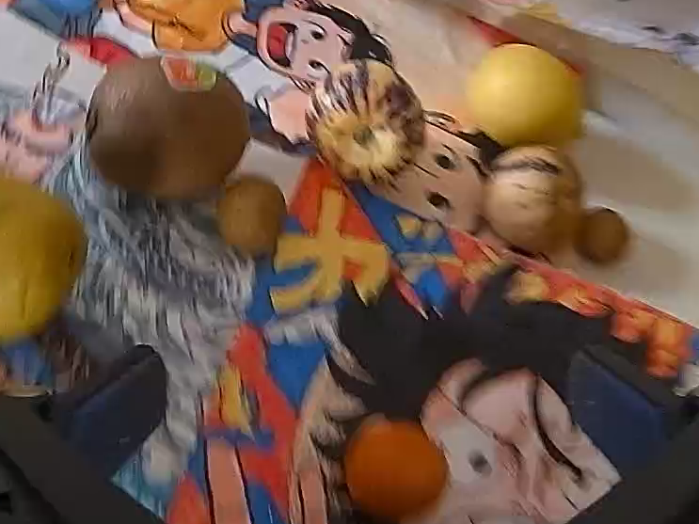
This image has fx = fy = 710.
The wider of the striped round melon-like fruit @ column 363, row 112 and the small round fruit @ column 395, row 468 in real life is the striped round melon-like fruit.
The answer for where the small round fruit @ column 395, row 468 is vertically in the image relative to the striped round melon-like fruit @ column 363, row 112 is down.
